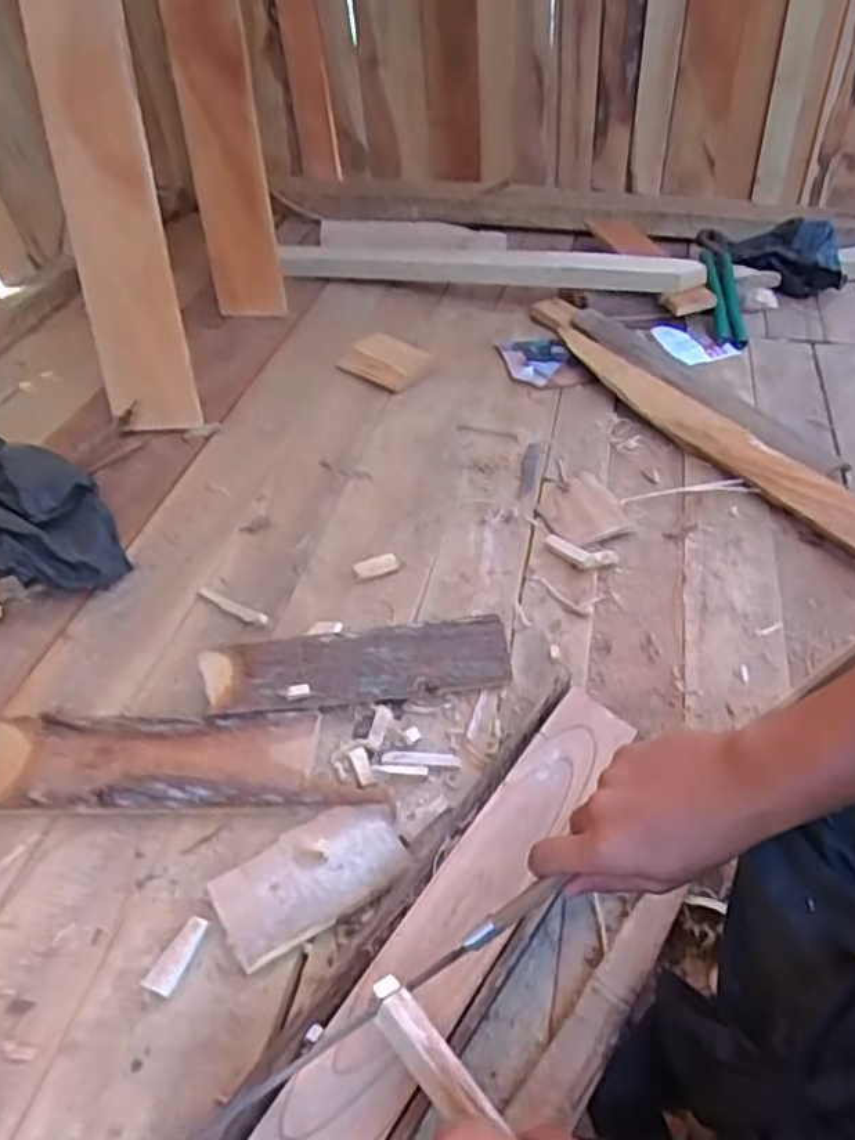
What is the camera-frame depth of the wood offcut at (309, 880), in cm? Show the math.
Opposite edges: (223, 934), (396, 829)
Real span parallel to the image plane ≈ 13.9 cm
Apparent span = sqrt((396 - 223)^2 + (934 - 829)^2) = 202 px
Focal length ≈ 800 px
Distance from the camera = focal length * real span / apparent span = 800 * 13.9 / 202 = 55.0 cm
